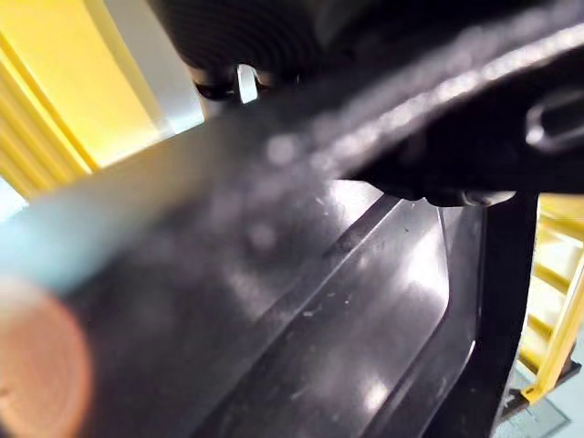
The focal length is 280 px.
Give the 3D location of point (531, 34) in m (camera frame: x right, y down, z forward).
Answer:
(0.033, -0.028, 0.039)

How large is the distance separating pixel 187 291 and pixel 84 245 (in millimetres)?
36

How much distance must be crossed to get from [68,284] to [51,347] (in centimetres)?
1.5

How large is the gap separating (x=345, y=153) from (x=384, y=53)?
2.2 cm

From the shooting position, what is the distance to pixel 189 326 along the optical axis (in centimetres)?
6.5

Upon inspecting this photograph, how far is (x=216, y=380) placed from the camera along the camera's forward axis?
7.8 centimetres

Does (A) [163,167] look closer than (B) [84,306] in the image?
No

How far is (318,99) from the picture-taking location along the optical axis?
77 millimetres

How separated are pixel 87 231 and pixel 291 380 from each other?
0.247ft

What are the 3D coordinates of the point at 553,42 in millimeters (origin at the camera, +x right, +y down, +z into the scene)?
(36, -28, 40)

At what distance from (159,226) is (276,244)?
0.114 feet

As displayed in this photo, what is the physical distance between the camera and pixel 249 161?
8.5cm

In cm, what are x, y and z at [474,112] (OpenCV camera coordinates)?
(3.2, -2.2, 5.1)

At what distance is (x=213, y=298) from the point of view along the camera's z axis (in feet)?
0.222

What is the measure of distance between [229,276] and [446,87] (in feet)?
0.192

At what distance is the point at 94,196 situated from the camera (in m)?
0.078

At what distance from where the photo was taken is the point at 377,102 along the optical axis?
4.8cm

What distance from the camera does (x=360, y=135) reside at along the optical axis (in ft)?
0.221

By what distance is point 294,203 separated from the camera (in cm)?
8.1

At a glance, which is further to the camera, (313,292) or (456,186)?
(313,292)
